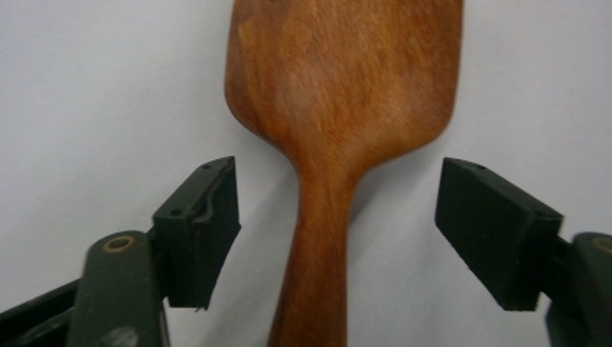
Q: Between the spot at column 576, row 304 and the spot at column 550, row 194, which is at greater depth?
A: The spot at column 550, row 194.
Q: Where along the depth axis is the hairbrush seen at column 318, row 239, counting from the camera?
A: Approx. 79 millimetres.
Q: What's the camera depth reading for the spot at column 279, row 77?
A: Approx. 86 millimetres.
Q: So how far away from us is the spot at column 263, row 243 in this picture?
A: Approx. 130 millimetres.
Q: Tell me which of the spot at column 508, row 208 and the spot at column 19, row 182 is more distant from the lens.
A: The spot at column 19, row 182.
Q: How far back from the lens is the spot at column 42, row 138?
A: Approx. 140 millimetres.
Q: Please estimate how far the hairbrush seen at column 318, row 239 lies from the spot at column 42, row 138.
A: Approx. 140 millimetres.
